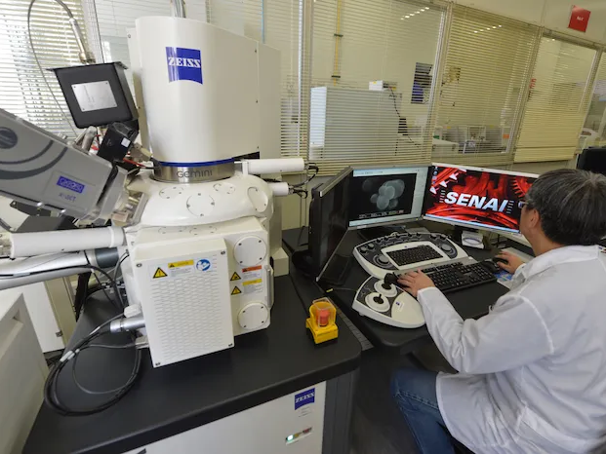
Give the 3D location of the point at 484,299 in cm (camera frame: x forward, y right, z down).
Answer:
(118, 72, 29)

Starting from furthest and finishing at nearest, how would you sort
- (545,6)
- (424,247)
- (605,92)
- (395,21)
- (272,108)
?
1. (605,92)
2. (545,6)
3. (395,21)
4. (424,247)
5. (272,108)

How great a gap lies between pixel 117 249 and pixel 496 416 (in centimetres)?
119

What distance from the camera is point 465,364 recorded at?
0.83 m

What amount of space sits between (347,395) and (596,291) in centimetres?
70

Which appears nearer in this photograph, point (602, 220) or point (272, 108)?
point (602, 220)

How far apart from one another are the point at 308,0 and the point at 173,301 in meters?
1.75

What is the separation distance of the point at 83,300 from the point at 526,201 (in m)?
1.53

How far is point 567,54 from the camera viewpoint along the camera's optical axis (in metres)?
2.78

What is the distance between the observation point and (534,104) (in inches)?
107

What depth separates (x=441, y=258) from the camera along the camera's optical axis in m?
1.42

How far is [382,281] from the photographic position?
3.84 feet

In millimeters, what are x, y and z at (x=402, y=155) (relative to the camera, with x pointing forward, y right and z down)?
(2223, 748, -543)

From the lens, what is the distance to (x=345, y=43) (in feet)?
5.87

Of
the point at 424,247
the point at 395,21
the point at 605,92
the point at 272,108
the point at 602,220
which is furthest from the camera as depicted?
the point at 605,92

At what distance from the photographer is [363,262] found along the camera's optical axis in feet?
4.43

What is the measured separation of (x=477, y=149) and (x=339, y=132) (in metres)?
1.44

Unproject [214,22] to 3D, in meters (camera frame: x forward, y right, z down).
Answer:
(1.50, -0.47, -1.07)

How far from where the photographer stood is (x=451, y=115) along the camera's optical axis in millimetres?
2310

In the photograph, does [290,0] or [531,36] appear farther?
[531,36]

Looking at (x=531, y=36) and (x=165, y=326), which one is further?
(x=531, y=36)

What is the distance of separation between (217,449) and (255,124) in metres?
0.95

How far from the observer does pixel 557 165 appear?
3.27 meters
